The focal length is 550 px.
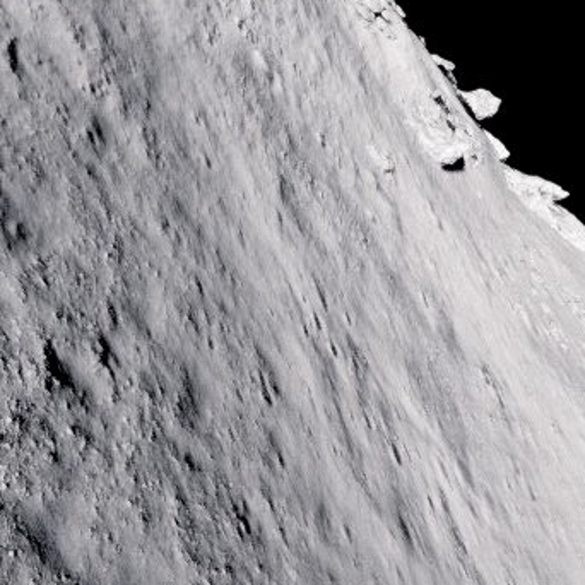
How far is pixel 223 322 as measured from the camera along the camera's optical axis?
12.1 m

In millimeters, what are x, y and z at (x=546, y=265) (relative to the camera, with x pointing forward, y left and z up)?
(45795, -20845, 2216)

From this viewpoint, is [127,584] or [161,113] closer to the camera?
[127,584]

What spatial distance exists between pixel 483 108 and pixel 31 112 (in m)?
53.1

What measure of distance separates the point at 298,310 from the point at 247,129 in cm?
706

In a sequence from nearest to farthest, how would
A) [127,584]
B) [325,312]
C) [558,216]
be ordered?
[127,584] → [325,312] → [558,216]

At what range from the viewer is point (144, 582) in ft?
23.7

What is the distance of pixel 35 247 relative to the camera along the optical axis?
836 cm

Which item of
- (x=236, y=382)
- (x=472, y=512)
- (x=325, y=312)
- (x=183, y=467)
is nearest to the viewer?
(x=183, y=467)

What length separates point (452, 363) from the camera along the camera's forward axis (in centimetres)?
2372

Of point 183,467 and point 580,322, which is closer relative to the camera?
point 183,467

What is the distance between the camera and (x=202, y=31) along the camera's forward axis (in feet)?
62.3

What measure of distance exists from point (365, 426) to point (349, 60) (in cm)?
2466

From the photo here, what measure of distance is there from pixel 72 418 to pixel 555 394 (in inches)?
1161

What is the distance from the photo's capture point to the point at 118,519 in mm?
7331

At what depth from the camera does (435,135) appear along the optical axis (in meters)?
38.7

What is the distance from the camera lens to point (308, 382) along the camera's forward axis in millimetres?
14266

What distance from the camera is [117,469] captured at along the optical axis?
7.69 m

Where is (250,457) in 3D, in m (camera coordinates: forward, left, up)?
(10.54, 0.82, -3.16)

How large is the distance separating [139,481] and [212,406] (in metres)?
2.55

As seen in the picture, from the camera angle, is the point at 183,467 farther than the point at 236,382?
No

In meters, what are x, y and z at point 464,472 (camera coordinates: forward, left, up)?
(19.67, -6.03, -6.35)

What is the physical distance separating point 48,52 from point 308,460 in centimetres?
1038
